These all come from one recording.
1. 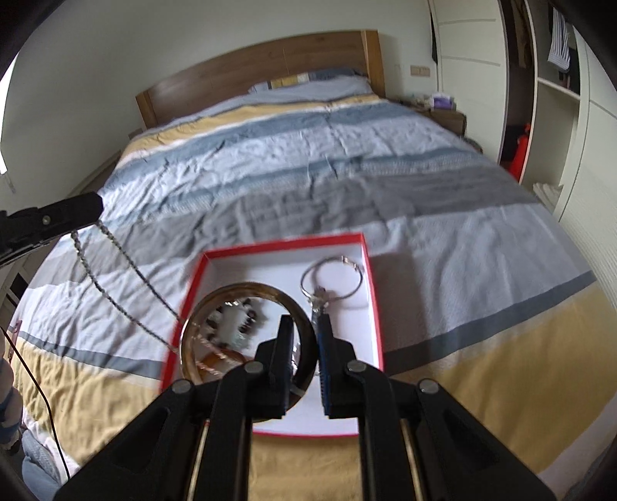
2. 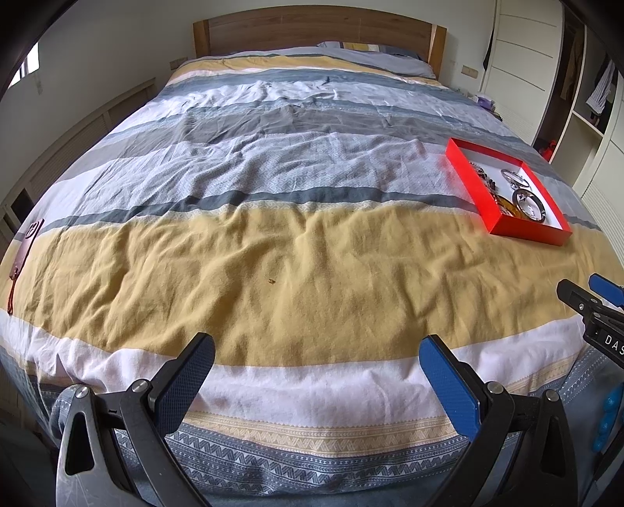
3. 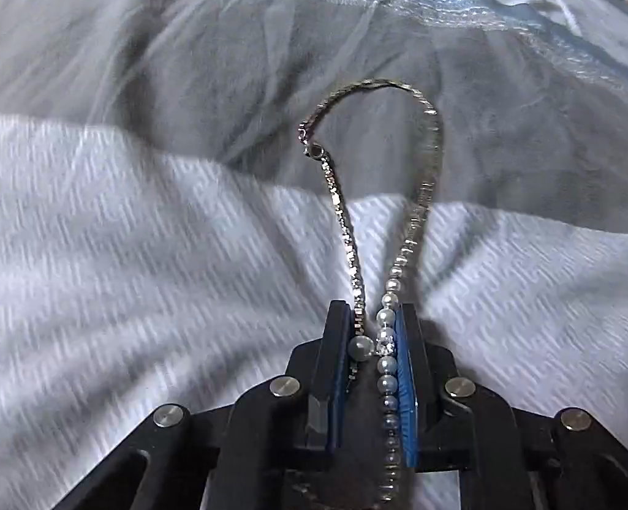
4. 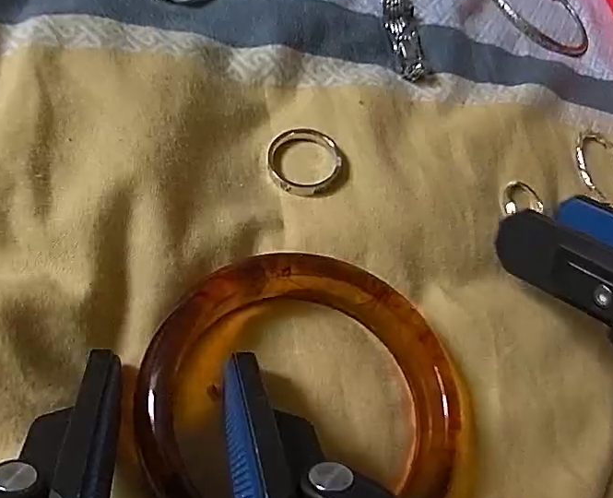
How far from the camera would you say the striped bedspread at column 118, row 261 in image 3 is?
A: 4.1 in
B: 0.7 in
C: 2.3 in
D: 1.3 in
A

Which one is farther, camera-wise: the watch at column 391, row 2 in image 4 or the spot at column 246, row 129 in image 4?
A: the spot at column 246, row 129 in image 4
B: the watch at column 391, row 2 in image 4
B

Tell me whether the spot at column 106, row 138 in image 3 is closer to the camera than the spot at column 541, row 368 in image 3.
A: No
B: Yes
A

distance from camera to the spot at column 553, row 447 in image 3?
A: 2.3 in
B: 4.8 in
A

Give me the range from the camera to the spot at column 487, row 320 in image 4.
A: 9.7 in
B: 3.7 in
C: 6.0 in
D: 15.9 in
C

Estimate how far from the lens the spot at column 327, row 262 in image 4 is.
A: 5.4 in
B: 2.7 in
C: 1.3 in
A

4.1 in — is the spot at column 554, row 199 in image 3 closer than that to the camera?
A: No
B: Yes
A

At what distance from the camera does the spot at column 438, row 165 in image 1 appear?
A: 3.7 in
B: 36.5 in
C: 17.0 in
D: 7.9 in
C

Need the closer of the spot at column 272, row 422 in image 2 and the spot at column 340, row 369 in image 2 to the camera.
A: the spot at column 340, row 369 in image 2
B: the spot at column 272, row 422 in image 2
B

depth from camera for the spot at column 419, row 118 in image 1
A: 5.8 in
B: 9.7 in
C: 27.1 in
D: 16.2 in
C

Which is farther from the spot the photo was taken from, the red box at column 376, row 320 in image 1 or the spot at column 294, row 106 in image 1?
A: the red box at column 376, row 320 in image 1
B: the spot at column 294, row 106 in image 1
B

